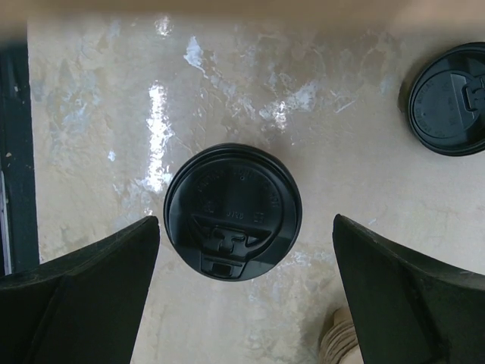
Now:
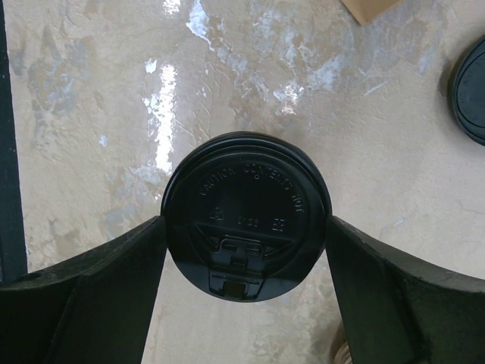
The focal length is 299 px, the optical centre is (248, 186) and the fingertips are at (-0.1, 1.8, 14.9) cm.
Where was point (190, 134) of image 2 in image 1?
[188, 149]
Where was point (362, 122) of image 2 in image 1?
[336, 135]
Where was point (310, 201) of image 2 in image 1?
[284, 199]
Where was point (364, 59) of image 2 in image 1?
[335, 83]
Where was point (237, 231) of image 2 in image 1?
[225, 222]
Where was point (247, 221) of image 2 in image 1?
[234, 213]
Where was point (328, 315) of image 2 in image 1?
[315, 308]
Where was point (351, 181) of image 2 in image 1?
[328, 186]
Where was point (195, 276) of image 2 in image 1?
[190, 258]
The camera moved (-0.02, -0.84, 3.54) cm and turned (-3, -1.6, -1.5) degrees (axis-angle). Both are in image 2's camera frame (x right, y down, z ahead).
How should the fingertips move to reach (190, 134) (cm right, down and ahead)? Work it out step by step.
Match in image 1: (188, 149)
Lens distortion: small
Without the rotation = (188, 149) rotated by (3, 1.6, 1.5) degrees = (197, 132)
Parallax in x = 197 − 190 = 7 px, too small to triangulate
Depth by eye ≈ 23.6 cm
Right of the camera = (x − centre x) × depth ÷ focal length = (190 − 248) × 23.6 ÷ 299 = -4.6 cm
Down from the camera = (y − centre y) × depth ÷ focal length = (134 − 186) × 23.6 ÷ 299 = -4.1 cm
From the fingertips = (right, down, depth) − fingertips = (-4.6, -4.1, 23.6) − (-0.1, 1.8, 14.9) = (-4.5, -5.9, 8.7) cm
Between the fingers? no
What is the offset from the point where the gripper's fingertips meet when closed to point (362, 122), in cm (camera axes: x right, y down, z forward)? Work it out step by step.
Match in image 1: (336, 135)
Lens distortion: small, but the parallax is too slight for a reliable depth
Depth by eye ≈ 23.2 cm
Right of the camera = (x − centre x) × depth ÷ focal length = (362 − 248) × 23.2 ÷ 299 = 8.8 cm
Down from the camera = (y − centre y) × depth ÷ focal length = (122 − 186) × 23.2 ÷ 299 = -5.0 cm
From the fingertips = (right, down, depth) − fingertips = (8.8, -5.0, 23.2) − (-0.1, 1.8, 14.9) = (8.9, -6.8, 8.3) cm
Between the fingers? no
